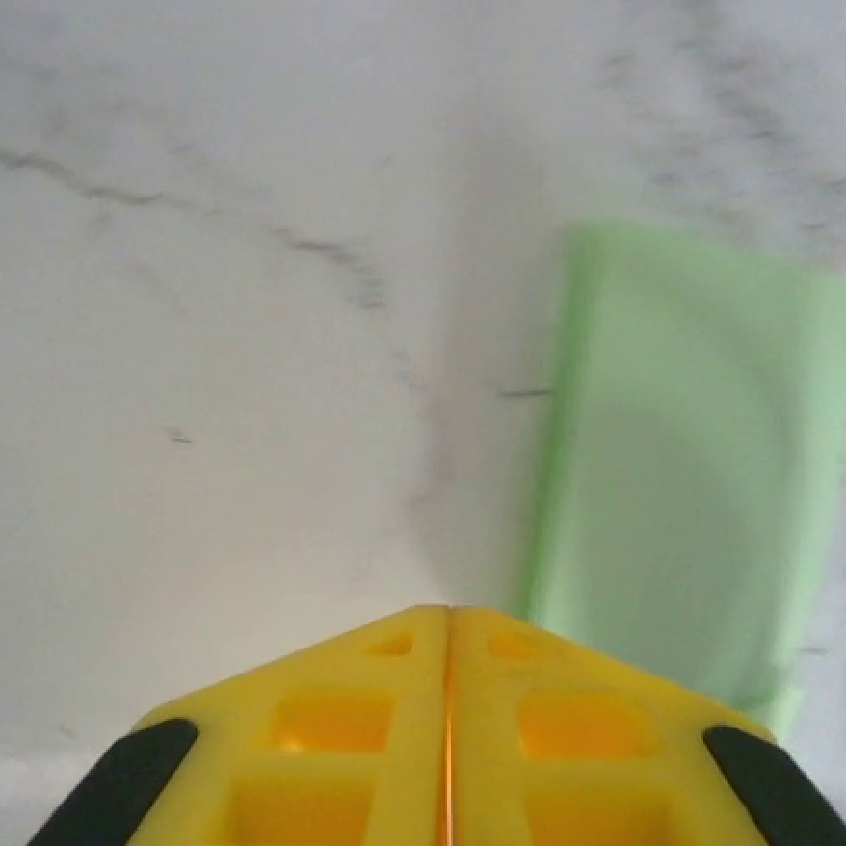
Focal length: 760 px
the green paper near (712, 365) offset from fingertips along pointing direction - 69 millimeters
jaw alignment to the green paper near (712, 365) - 52 millimeters right, 6 millimeters up
